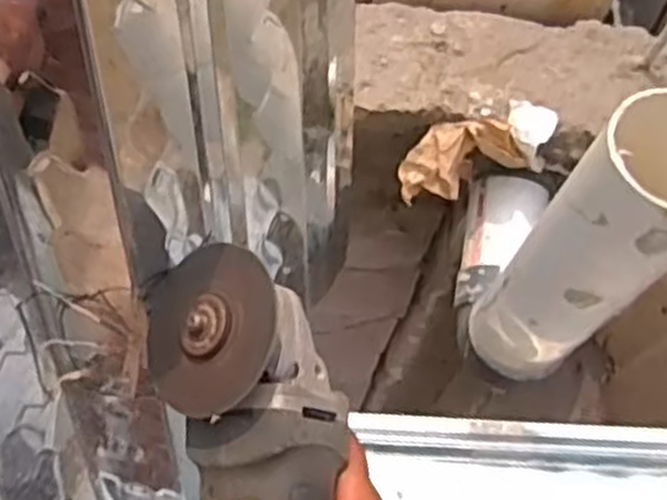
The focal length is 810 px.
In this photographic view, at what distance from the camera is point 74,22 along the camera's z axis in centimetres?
30.5

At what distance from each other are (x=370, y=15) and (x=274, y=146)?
0.38m

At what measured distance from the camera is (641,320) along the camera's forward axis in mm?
789

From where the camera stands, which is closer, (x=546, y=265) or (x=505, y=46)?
(x=546, y=265)

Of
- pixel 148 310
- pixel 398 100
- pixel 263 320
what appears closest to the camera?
pixel 263 320

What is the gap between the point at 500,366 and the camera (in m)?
0.68

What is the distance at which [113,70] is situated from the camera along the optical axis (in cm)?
33.6

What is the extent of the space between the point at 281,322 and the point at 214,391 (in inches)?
1.90

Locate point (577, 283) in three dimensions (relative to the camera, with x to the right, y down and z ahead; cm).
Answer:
(14.8, 1.8, 52.3)

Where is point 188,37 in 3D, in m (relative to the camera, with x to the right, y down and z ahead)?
(-0.069, -0.100, 0.367)

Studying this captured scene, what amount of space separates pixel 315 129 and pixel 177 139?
0.20 meters

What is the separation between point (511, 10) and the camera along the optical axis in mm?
830

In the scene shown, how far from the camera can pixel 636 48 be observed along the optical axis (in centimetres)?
79.2

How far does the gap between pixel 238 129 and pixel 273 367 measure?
4.92 inches

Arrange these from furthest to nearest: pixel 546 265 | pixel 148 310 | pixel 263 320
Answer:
pixel 546 265, pixel 148 310, pixel 263 320

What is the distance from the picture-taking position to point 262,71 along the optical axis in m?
0.42

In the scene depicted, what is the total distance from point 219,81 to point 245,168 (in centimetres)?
6.1

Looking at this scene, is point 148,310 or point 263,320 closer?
point 263,320

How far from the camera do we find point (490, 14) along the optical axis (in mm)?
806

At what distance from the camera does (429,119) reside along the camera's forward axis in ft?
2.48

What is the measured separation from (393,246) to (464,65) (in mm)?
303

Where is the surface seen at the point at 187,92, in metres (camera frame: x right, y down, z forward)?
(-0.072, -0.077, 0.384)
